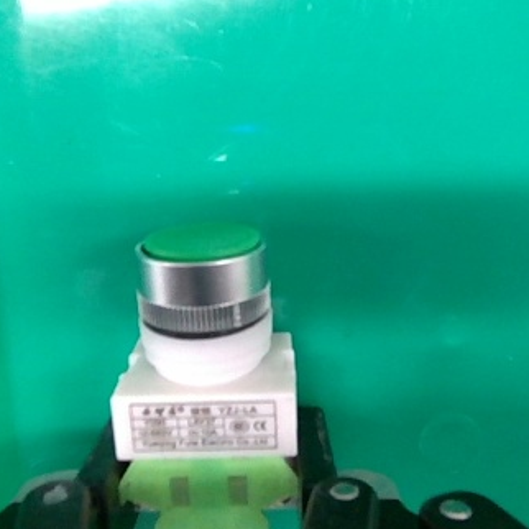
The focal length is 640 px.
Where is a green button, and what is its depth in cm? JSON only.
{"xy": [206, 240], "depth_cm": 13.3}
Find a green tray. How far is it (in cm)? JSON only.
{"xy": [472, 63], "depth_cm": 13.9}
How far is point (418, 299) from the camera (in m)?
0.15
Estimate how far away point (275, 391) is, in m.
0.13
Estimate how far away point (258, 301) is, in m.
0.13
